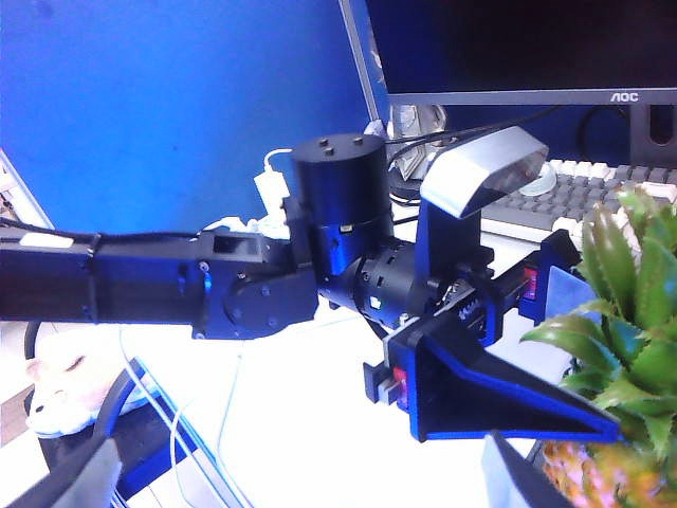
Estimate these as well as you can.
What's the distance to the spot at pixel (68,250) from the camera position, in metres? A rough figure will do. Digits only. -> 0.28
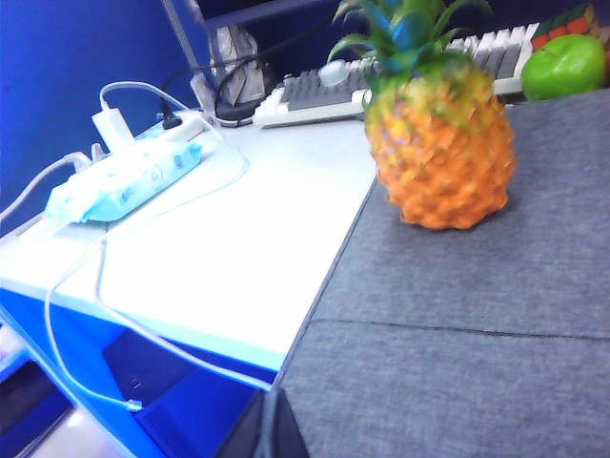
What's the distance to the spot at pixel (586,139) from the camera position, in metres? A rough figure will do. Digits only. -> 0.38
